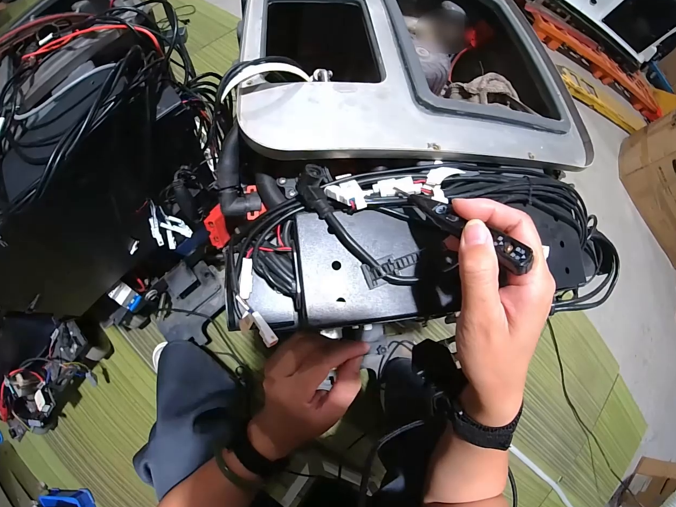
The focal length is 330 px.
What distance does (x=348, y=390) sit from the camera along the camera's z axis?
9.45 inches

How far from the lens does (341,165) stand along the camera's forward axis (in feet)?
0.906

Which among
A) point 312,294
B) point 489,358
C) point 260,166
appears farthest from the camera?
point 260,166

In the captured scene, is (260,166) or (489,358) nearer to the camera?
(489,358)

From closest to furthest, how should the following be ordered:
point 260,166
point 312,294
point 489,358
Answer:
1. point 489,358
2. point 312,294
3. point 260,166

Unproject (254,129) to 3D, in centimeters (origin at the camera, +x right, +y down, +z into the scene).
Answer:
(-6.3, -9.3, 23.1)

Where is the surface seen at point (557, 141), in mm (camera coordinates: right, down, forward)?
(245, -130, 298)

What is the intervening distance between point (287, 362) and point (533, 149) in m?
0.306

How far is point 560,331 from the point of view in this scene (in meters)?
0.911

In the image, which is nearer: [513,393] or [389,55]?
[513,393]

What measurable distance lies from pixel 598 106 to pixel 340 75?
1.756 metres

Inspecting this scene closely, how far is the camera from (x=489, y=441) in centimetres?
19.2

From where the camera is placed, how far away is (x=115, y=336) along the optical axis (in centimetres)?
72.8

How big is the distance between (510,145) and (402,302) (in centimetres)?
19.4

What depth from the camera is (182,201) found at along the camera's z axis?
14.57 inches

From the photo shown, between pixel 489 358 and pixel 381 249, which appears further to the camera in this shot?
pixel 381 249

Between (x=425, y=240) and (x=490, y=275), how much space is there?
0.275 ft

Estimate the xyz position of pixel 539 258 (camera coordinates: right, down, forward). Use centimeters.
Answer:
(10.8, 0.2, 15.4)

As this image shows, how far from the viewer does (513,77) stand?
1.264ft

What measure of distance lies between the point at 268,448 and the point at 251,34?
379 mm

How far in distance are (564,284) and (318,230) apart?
232mm

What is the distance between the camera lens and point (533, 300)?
0.151 meters

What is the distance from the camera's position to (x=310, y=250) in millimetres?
219
